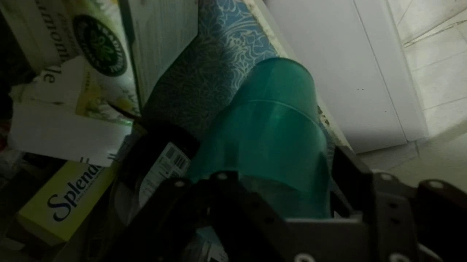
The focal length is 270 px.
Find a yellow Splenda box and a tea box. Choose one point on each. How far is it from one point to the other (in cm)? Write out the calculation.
Yellow Splenda box: at (66, 200), depth ≈ 25.3 cm
Tea box: at (105, 47), depth ≈ 13.0 cm
Gap across the image ≈ 14.4 cm
Depth gap = 25.3 − 13.0 = 12.3 cm
Total distance = √(gap across the image² + depth gap²) = √(14.4² + 12.3²) = 18.9 cm
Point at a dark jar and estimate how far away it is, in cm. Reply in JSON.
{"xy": [164, 157], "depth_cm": 29.4}
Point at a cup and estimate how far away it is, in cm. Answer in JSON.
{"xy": [273, 145], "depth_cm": 14.4}
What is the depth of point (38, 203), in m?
0.236
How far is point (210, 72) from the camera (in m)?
0.257
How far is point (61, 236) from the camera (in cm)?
24.2
